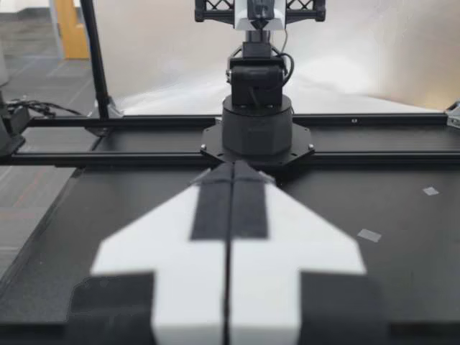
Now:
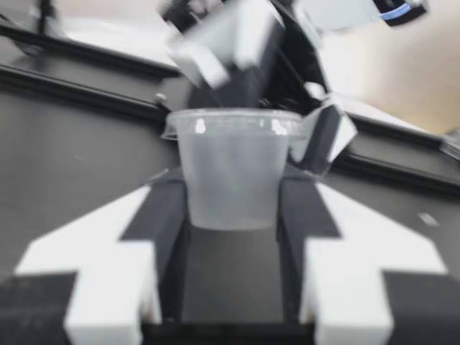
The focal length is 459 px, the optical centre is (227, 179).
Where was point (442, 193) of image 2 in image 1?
[446, 164]
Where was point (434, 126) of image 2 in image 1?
[441, 102]
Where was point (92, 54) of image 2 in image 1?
[145, 123]
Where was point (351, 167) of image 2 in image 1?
[360, 162]
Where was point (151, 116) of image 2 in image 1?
[200, 162]
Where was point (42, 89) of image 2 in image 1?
[117, 163]
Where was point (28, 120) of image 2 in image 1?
[115, 190]
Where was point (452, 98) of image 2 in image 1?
[450, 75]
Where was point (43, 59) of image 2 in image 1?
[111, 137]
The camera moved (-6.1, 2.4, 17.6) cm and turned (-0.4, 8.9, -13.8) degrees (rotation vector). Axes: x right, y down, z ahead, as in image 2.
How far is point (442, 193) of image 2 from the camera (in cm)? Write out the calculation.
In image 1: (446, 164)
Lens distortion: small
Corrected for the turn = (446, 164) rotated by (0.4, -8.9, 13.8) degrees = (362, 203)
Shift in x = 362 - 442 = -80 px
Pixels from centre = 362 - 227 = 135 px
Depth = (focal length * move right - pixels from centre * move ahead) / shift = (459 * (-6.1) - 135 * 17.6) / (-80) = (-2799.9 - 2376) / (-80) = -5175.9 / (-80) = 64.7 cm
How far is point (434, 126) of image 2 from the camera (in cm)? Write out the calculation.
In image 1: (441, 102)
Lens distortion: small
Corrected for the turn = (441, 102) rotated by (0.4, -8.9, 13.8) degrees = (372, 145)
Shift in x = 372 - 434 = -62 px
Pixels from centre = 372 - 227 = 145 px
Depth = (focal length * move right - pixels from centre * move ahead) / shift = (459 * (-6.1) - 145 * 17.6) / (-62) = (-2799.9 - 2552) / (-62) = -5351.9 / (-62) = 86.3 cm
